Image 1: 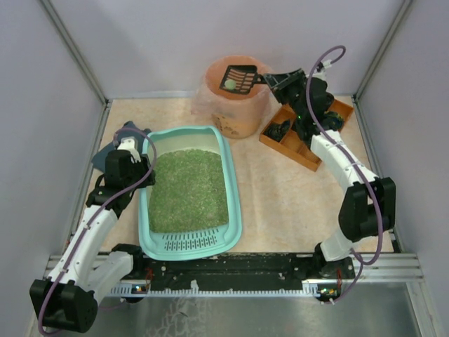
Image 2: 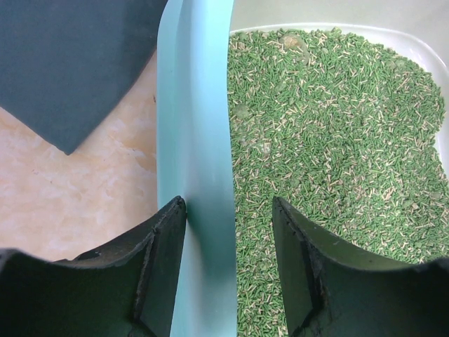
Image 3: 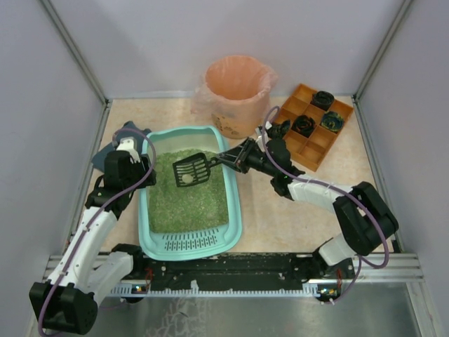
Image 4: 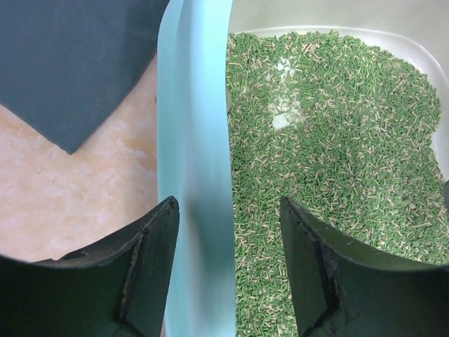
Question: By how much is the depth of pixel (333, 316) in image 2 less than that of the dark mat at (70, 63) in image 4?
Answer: 18.0 centimeters

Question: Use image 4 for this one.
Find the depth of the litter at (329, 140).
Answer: 28.6 centimeters

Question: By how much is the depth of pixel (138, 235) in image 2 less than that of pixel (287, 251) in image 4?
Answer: 3.7 centimeters

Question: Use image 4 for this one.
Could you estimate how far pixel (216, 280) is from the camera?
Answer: 12.4 centimeters

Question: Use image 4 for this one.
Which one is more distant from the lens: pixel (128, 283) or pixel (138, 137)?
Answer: pixel (138, 137)

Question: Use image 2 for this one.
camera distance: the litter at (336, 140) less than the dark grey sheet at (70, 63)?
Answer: no

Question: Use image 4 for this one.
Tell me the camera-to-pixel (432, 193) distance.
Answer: 30.4 centimeters

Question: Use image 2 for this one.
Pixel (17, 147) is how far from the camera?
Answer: 26.1 centimeters

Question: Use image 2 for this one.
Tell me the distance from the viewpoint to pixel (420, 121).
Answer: 29.9 centimeters

